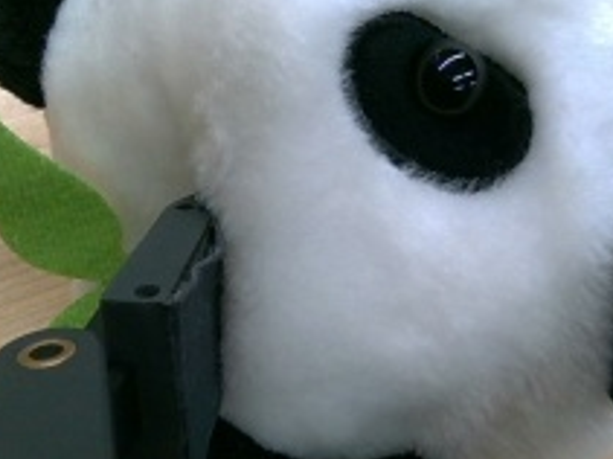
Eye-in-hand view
From the lens, the surface at (1, 149) is about 0.107 meters away.
The distance from the camera to the surface at (15, 332) is 0.140 meters.
Seen from the camera, the surface at (344, 445) lies at a depth of 0.080 meters.
The surface at (402, 437) sits 0.080 meters from the camera.
The camera is separated from the surface at (463, 219) by 0.073 meters.
Judging by eye, the surface at (254, 262) is 0.079 meters from the camera.
